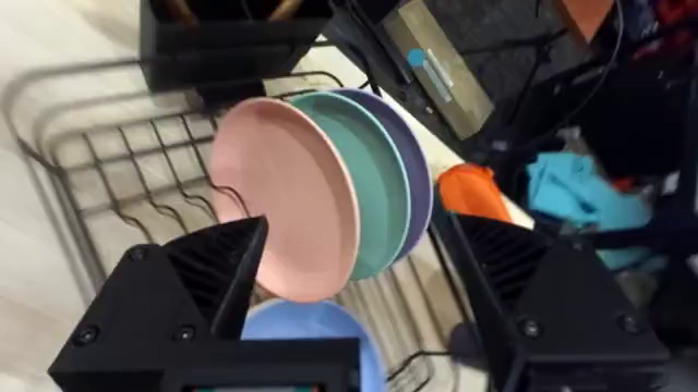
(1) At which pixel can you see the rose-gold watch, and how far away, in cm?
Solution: Not in frame.
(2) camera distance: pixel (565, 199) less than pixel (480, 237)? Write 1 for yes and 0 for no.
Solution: 0
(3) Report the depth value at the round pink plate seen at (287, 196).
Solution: 35 cm.
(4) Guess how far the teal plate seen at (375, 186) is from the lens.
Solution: 35 cm.
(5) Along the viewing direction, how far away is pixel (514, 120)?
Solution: 220 cm.
